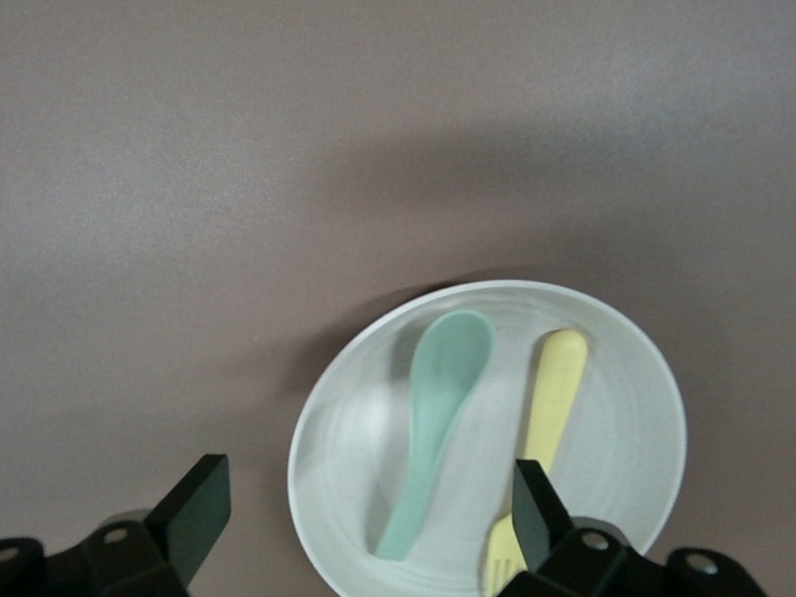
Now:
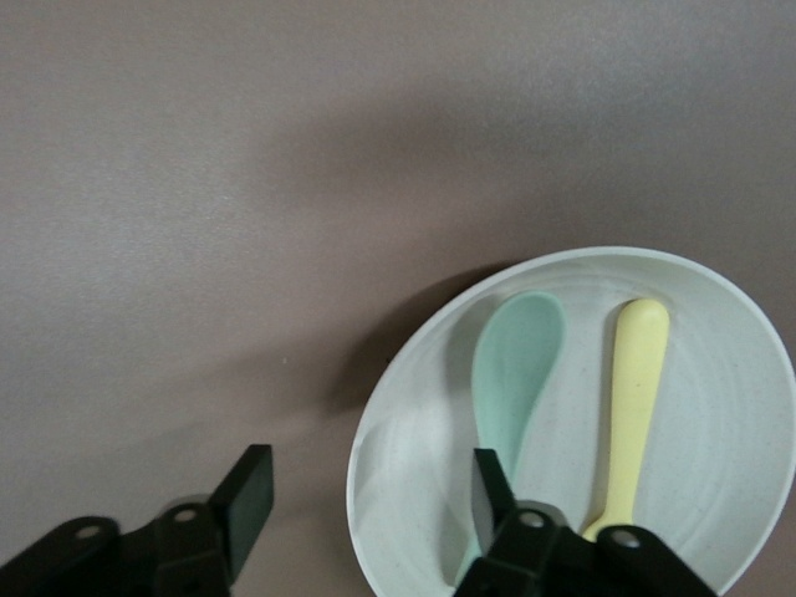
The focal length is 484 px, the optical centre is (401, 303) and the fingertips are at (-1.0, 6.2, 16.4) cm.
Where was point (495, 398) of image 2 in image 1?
[429, 397]
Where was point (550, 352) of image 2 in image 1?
[479, 365]
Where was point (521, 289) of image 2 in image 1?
[461, 306]
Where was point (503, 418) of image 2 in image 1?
[434, 415]
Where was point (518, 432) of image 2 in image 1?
[444, 428]
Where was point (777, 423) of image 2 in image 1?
[667, 452]
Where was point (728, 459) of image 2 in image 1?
[627, 479]
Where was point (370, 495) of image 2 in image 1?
[311, 464]
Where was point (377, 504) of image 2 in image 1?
[316, 473]
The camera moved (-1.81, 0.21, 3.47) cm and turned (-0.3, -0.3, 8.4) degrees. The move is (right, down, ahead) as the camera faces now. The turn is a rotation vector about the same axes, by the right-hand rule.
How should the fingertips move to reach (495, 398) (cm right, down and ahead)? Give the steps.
Same point in image 1: (429, 397)
Lens distortion: small
Without the rotation = (429, 397) rotated by (0.3, 0.3, -8.4) degrees = (445, 389)
Shift in x = 445 - 495 = -50 px
Pixels from centre = 445 - 401 = 44 px
Depth = (focal length * move right - pixels from centre * move ahead) / shift = (484 * (-1.81) - 44 * 3.47) / (-50) = (-876.04 - 152.68) / (-50) = -1028.72 / (-50) = 20.6 cm
Right of the camera = (x - centre x) * depth / focal length = (495 - 401) * 20.6 / 484 = 4.0 cm
Down from the camera = (y - centre y) * depth / focal length = (398 - 303) * 20.6 / 484 = 4.0 cm
Offset = (right, down, depth) - fingertips = (4.0, 4.0, 20.6) - (-1.0, 6.2, 16.4) = (5.0, -2.2, 4.2) cm
Is that point where the fingertips would close? no
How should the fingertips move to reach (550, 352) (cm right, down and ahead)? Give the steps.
Same point in image 1: (479, 365)
Lens distortion: small
Without the rotation = (479, 365) rotated by (0.3, 0.3, -8.4) degrees = (490, 350)
Shift in x = 490 - 550 = -60 px
Pixels from centre = 490 - 401 = 89 px
Depth = (focal length * move right - pixels from centre * move ahead) / shift = (484 * (-1.81) - 89 * 3.47) / (-60) = (-876.04 - 308.83) / (-60) = -1184.87 / (-60) = 19.7 cm
Right of the camera = (x - centre x) * depth / focal length = (550 - 401) * 19.7 / 484 = 6.1 cm
Down from the camera = (y - centre y) * depth / focal length = (352 - 303) * 19.7 / 484 = 2.0 cm
Offset = (right, down, depth) - fingertips = (6.1, 2.0, 19.7) - (-1.0, 6.2, 16.4) = (7.1, -4.2, 3.3) cm
Is that point where the fingertips would close? no
